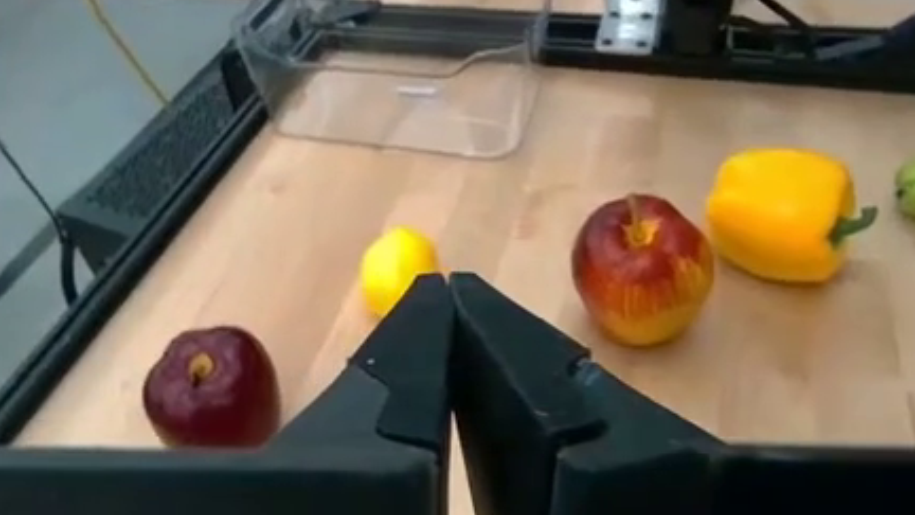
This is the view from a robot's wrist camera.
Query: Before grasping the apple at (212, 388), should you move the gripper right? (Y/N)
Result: N
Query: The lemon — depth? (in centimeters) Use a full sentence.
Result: The lemon is at a depth of 44 cm.
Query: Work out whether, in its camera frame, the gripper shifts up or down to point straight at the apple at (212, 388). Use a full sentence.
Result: In the wrist camera image, pointing straight at the apple at (212, 388) requires the gripper to move down.
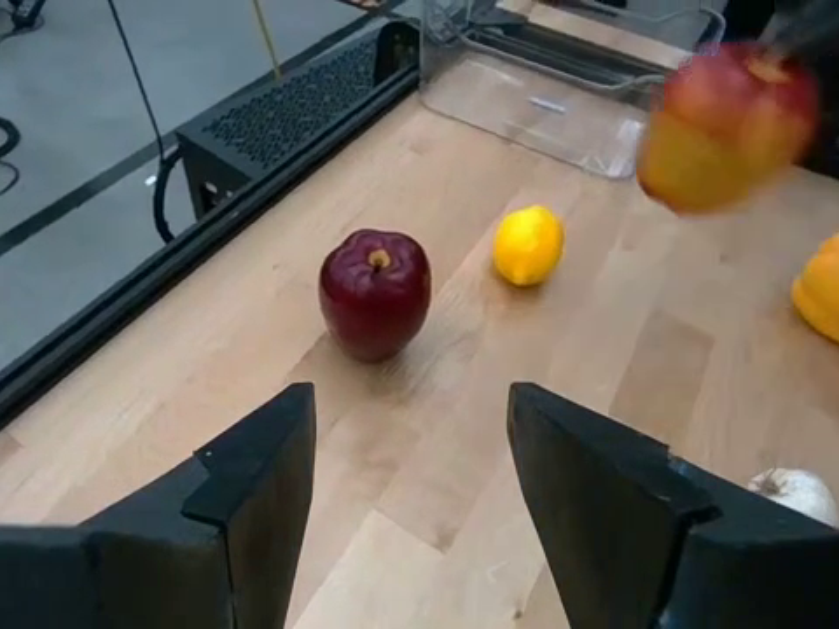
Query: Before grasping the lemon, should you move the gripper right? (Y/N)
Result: Y
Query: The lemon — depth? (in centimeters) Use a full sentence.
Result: The lemon is at a depth of 41 cm.
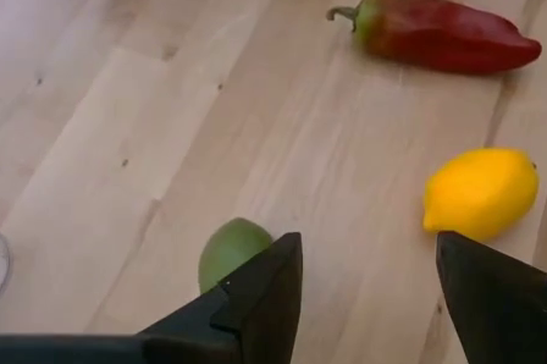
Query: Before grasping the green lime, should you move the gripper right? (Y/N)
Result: N
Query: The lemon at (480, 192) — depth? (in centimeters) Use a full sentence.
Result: The lemon at (480, 192) is at a depth of 21 cm.
